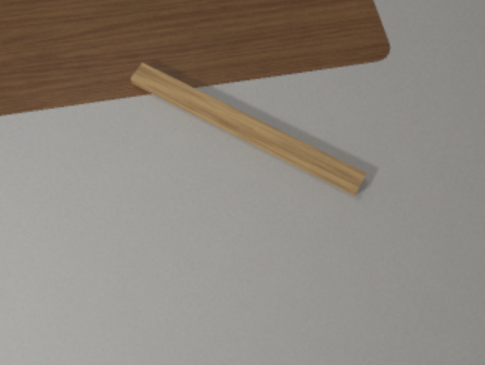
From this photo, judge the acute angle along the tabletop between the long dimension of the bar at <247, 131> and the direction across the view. 28°.
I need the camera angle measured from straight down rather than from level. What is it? 24°.
